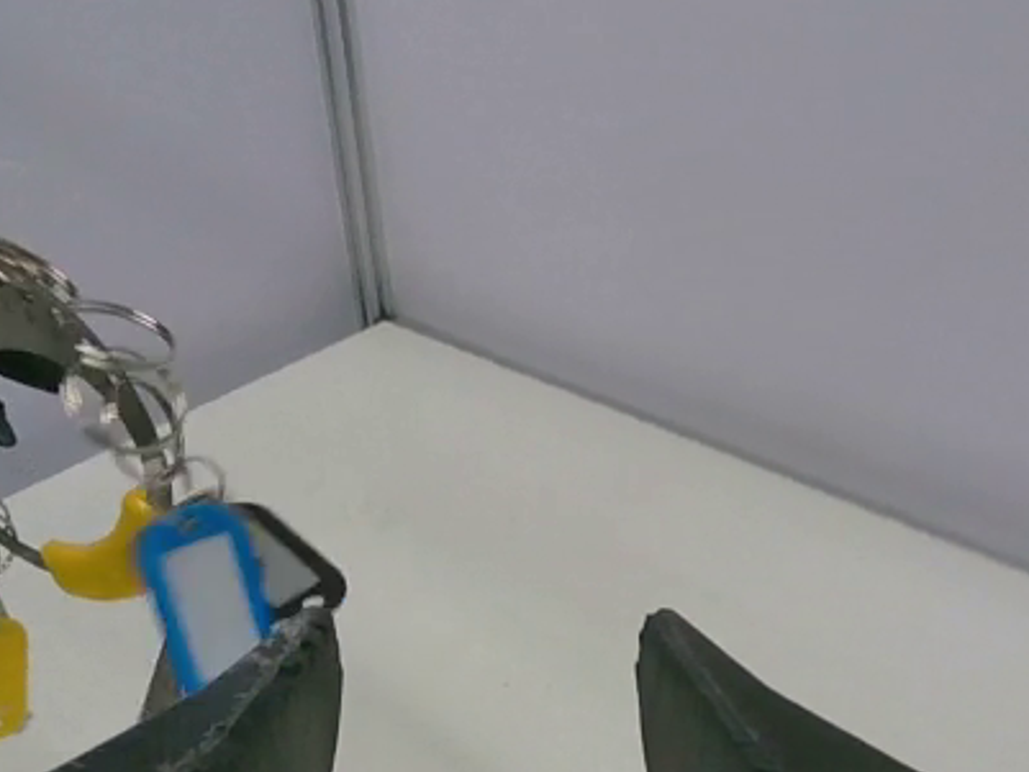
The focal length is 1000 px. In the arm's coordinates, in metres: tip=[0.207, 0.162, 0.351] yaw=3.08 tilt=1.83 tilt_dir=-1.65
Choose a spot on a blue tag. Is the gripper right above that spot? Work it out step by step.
Blue tag: pixel (196, 555)
Where the gripper would land: below the image
Offset right in the image ≈ -0.061 m
Offset up in the image ≈ 0.046 m
Image right, in the arm's axes = (cos(yaw), sin(yaw)) = (cos(3.08), sin(3.08)) = (-0.998, 0.062)
Image up, in the arm's axes = (-sin(yaw), cos(yaw)) = (-0.062, -0.998)
Move = offset right × image right + offset up × image up = -0.061 × (-0.998, 0.062) + 0.046 × (-0.062, -0.998) = (0.058, -0.050) m
New position = tip + move = (0.207, 0.162) + (0.058, -0.050) = (0.265, 0.112) m
Length of the move = √(0.058² + (-0.050)²) = 0.077 m
Lined up (within 0.02 m)? 0.077 ≥ 0.02, so no
